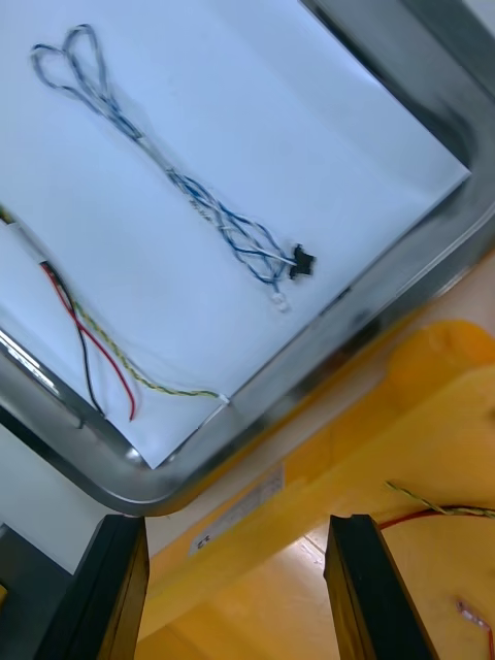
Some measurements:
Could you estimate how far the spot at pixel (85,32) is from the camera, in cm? 16.9cm
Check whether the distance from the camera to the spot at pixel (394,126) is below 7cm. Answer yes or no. no
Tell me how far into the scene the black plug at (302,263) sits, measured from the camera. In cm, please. 18.6cm
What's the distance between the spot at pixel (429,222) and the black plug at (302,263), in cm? 5.5cm
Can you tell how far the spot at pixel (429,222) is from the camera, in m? 0.168m
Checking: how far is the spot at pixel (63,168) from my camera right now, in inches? 7.4in
